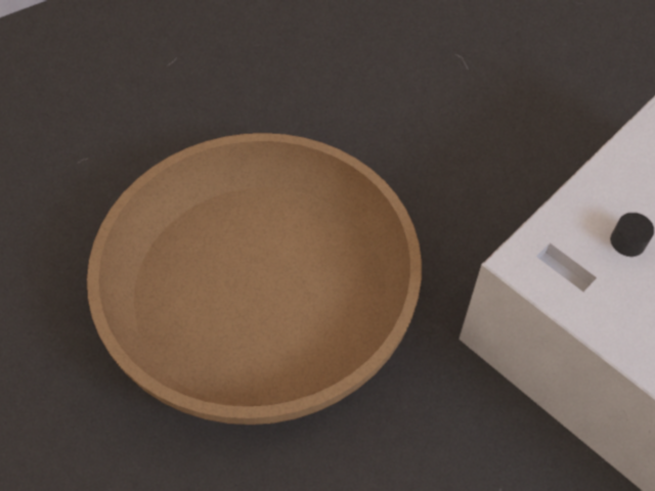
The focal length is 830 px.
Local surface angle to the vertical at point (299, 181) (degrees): 38
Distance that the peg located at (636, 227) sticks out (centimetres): 0.8
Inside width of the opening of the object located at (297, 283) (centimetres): 9.9
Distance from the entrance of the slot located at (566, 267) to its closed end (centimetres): 0.6
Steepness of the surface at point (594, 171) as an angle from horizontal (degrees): 0
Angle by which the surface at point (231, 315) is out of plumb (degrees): 90
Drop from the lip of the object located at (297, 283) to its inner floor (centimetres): 1.8
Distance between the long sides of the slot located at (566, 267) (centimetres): 0.7
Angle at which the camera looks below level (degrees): 58
